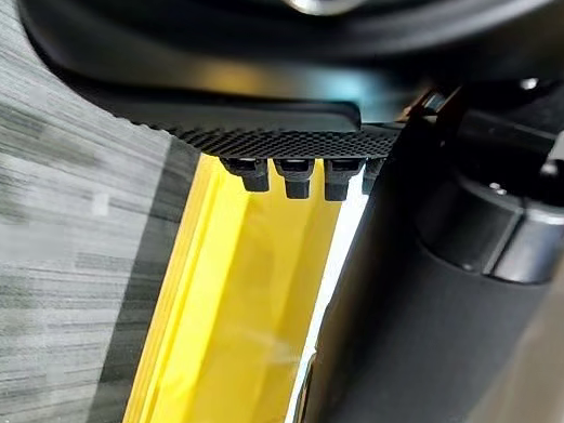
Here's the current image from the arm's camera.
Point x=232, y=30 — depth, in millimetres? 52 mm
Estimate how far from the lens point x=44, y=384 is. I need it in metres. 0.655 m
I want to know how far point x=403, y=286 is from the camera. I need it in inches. 2.7 in
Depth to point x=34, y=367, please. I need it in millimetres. 637 mm
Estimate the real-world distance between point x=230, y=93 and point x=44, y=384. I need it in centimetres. 80.6 cm
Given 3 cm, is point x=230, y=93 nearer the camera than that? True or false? false
